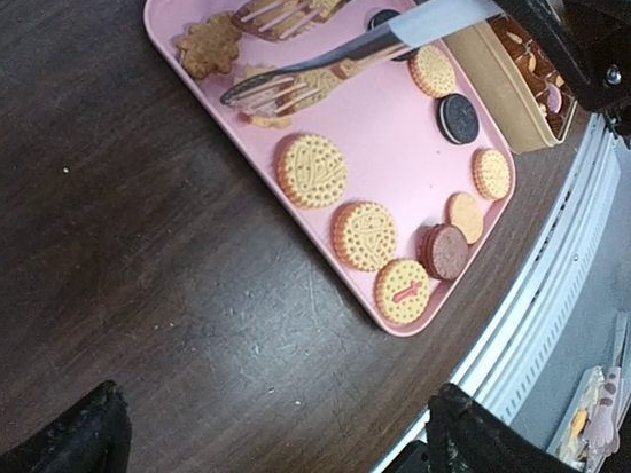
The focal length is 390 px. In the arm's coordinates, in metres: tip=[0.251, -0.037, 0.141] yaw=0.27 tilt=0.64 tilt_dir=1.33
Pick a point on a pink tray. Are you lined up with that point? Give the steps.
Pink tray: pixel (378, 118)
Spot straight below the gripper: (200, 324)
Gap right in the picture ≈ 0.129 m
Gap up in the picture ≈ 0.146 m
Picture right, in the arm's axes = (cos(yaw), sin(yaw)) = (cos(0.27), sin(0.27)) = (0.964, 0.267)
Picture up, in the arm's axes = (-sin(yaw), cos(yaw)) = (-0.267, 0.964)
Move = gap right · picture right + gap up · picture up = 0.129 · (0.964, 0.267) + 0.146 · (-0.267, 0.964) = (0.085, 0.175) m
Target = tip + move = (0.251, -0.037) + (0.085, 0.175) = (0.336, 0.138) m
Distance to move = √(0.085² + 0.175²) = 0.195 m
Lined up (within 0.02 m)? 0.195 ≥ 0.02, so no
